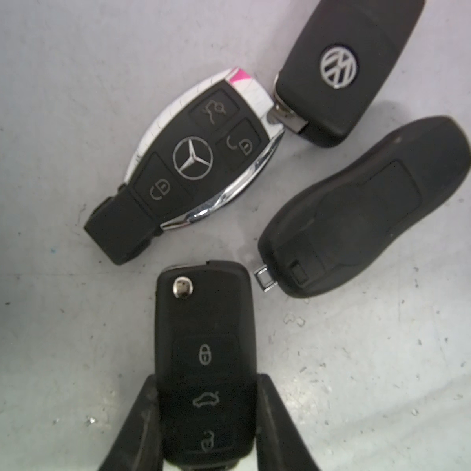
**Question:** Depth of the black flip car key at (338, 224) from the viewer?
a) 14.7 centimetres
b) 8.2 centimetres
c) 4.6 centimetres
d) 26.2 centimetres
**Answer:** b

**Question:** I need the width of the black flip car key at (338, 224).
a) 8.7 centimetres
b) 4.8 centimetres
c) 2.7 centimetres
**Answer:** c

